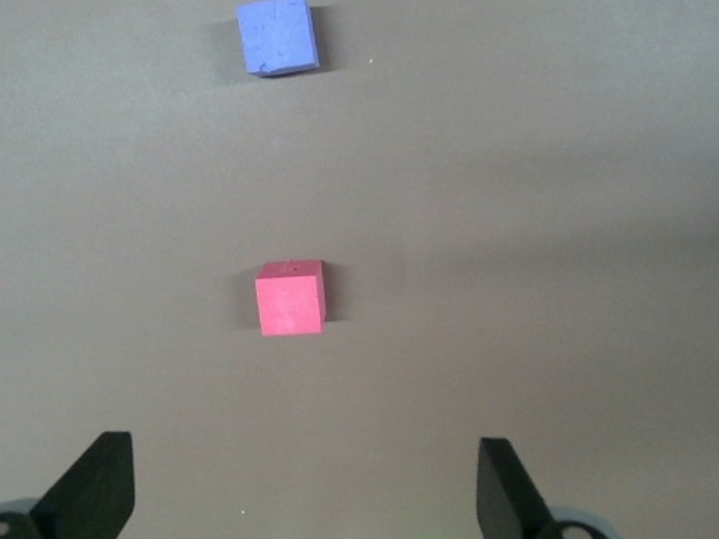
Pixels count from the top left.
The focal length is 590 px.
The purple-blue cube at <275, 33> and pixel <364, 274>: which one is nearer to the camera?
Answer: The purple-blue cube at <275, 33>.
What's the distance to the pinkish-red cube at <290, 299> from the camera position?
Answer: Around 56.3 cm.
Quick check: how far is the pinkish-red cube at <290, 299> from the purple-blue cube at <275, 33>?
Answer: Around 24.2 cm.
